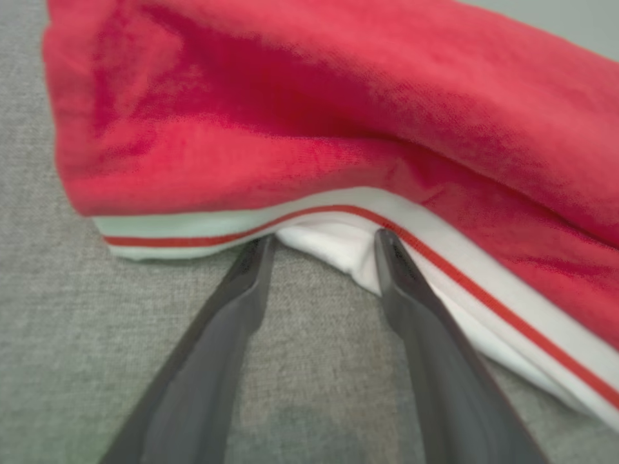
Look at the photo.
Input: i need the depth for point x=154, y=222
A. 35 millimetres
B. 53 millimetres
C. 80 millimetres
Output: C.
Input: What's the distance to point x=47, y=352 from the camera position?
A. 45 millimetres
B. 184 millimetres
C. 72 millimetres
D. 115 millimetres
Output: C.
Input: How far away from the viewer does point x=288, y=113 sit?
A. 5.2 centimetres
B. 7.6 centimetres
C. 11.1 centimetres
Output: B.
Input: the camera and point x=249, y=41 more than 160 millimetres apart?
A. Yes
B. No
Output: B.
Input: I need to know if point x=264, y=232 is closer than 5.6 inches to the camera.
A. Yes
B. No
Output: A.
